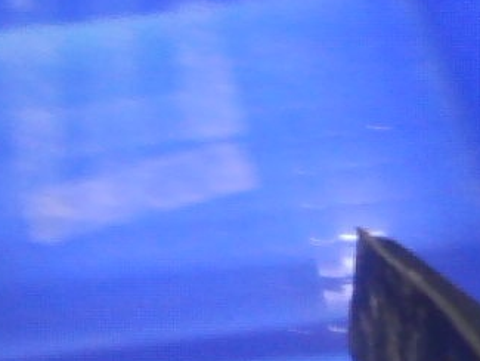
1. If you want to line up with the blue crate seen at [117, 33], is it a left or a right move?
Going by the photo, left.
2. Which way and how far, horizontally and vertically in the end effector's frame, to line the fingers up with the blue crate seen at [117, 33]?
Go 0.016 meters to the left and 0.047 meters down.
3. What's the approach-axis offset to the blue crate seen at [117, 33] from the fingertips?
0.338 meters.
